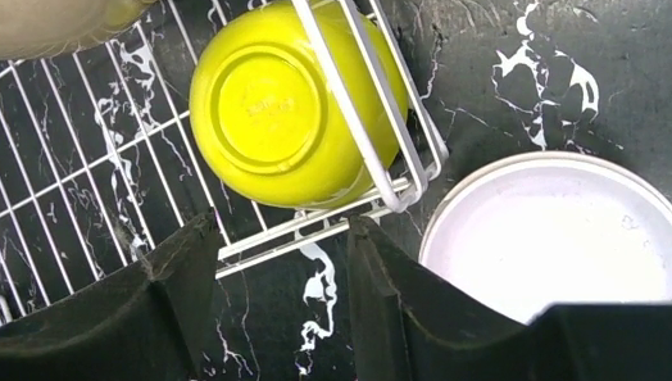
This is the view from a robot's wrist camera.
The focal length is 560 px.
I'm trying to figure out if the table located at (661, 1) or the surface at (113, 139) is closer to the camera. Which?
The table located at (661, 1).
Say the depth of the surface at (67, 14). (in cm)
17.1 cm.
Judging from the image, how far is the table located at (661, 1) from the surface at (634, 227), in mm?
113 mm.
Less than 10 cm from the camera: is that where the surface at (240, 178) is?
No.
